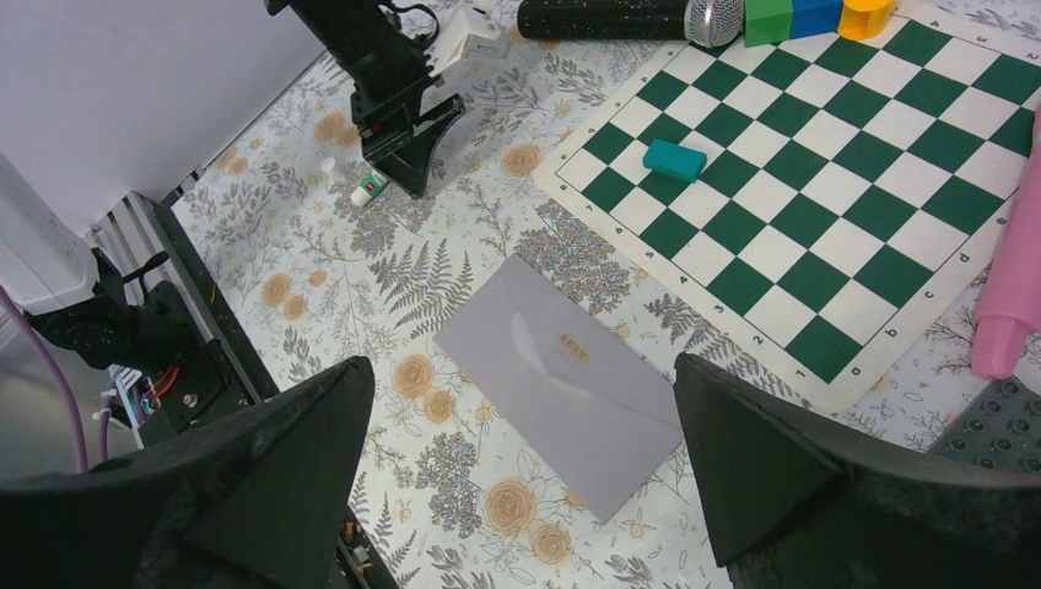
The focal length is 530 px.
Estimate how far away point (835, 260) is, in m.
0.398
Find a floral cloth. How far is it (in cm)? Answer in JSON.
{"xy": [345, 279], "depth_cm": 55.6}
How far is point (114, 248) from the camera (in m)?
0.714
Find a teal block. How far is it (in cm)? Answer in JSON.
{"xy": [674, 160], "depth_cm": 46.1}
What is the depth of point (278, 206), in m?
0.635
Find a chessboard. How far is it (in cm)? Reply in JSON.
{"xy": [825, 238], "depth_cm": 40.6}
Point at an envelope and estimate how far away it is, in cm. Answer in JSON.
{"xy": [587, 401], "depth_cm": 42.0}
